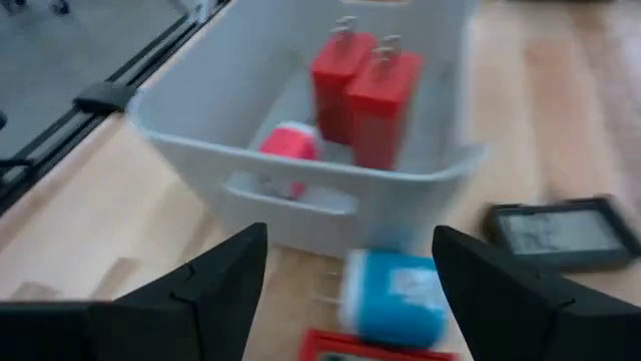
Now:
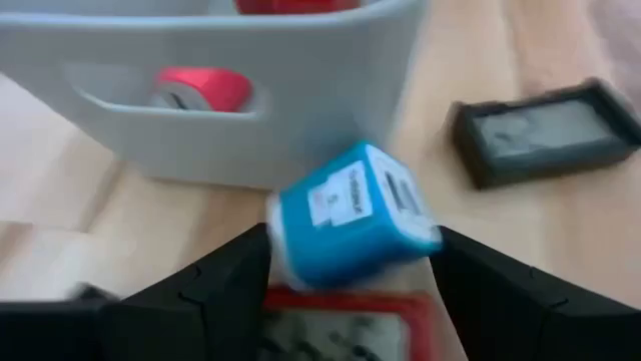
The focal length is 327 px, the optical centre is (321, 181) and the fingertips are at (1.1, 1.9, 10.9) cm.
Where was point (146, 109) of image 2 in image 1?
[265, 198]
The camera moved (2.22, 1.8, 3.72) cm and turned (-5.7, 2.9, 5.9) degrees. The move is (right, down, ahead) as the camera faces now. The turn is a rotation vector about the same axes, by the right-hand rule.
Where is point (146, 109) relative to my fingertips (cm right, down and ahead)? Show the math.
Same point in image 1: (265, 198)
Lens distortion: small
With the camera's turn undone = (265, 198) rotated by (5.7, -2.9, -5.9) degrees = (248, 172)
Disparity in x = 248 - 146 = 102 px
Pixels from centre = 248 - 321 = -73 px
Depth = (focal length · move right - pixels from centre · move ahead) / disparity = (327 · 2.22 - (-73) · 3.72) / 102 = (725.94 - (-271.56)) / 102 = 997.5 / 102 = 9.8 cm
Right of the camera = (x - centre x) · depth / focal length = (146 - 321) · 9.8 / 327 = -5.2 cm
Down from the camera = (y - centre y) · depth / focal length = (109 - 181) · 9.8 / 327 = -2.2 cm
From the fingertips = (right, down, depth) - fingertips = (-5.2, -2.2, 9.8) - (1.1, 1.9, 10.9) = (-6.3, -4.1, -1.1) cm
Between the fingers? no
